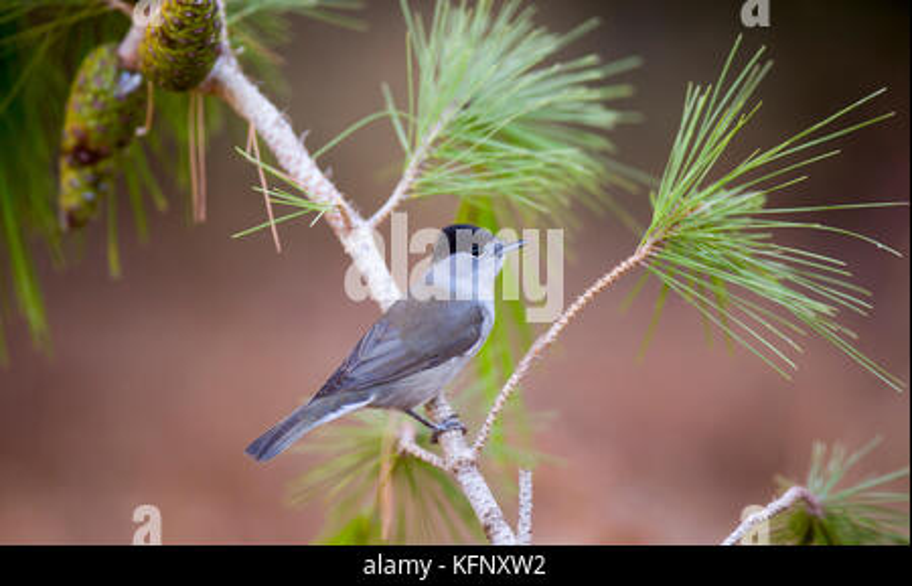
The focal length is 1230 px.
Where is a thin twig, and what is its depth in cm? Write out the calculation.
Pixel: (554, 337)
Endpoints: (473, 451), (647, 242)
Apparent size = √((647 - 473)² + (451 - 242)²) = 272 px
True size ≈ 9.5 cm
Depth = focal length × true size / apparent size = 1230 × 9.5 / 272 = 43.0 cm
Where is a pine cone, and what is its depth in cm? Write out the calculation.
Pixel: (96, 130)
Endpoints: (71, 226), (116, 45)
Apparent size = √((116 - 71)² + (226 - 45)²) = 187 px
True size ≈ 8.1 cm
Depth = focal length × true size / apparent size = 1230 × 8.1 / 187 = 53.3 cm
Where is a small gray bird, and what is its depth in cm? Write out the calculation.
Pixel: (410, 341)
Endpoints: (256, 459), (521, 242)
Apparent size = √((521 - 256)² + (459 - 242)²) = 343 px
True size ≈ 14.9 cm
Depth = focal length × true size / apparent size = 1230 × 14.9 / 343 = 53.4 cm
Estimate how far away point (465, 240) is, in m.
0.54
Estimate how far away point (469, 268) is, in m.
0.56
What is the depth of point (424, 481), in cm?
53.5
